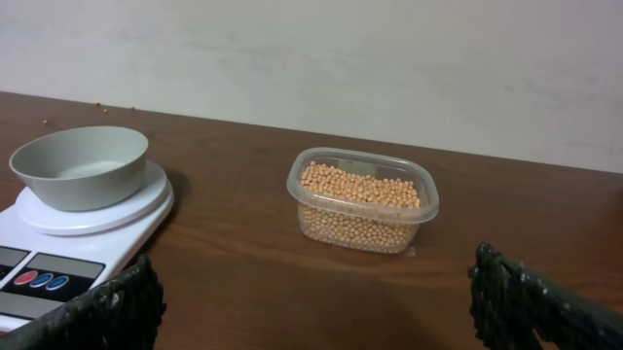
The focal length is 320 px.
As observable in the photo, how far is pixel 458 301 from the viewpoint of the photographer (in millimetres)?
303

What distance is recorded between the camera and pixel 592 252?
381 millimetres

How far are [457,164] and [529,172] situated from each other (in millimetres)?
127

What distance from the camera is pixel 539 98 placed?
0.537 m

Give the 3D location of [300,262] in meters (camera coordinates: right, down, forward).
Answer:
(-0.009, 0.093, 0.329)

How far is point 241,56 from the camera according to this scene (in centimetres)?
56.7

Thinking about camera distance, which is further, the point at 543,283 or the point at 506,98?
the point at 506,98

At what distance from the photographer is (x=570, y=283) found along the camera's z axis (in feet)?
1.098

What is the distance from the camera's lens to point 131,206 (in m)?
0.324

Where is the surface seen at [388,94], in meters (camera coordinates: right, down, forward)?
(0.145, -0.142, 0.568)

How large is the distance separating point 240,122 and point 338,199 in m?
0.388

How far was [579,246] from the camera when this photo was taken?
1.275ft

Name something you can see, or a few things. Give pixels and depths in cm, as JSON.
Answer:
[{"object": "beans", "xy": [362, 187], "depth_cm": 37.0}]

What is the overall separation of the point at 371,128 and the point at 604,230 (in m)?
0.371

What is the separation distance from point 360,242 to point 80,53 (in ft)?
2.085

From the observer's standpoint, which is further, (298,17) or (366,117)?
(366,117)

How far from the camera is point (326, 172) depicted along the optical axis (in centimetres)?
38.1

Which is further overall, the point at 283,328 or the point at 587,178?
the point at 587,178
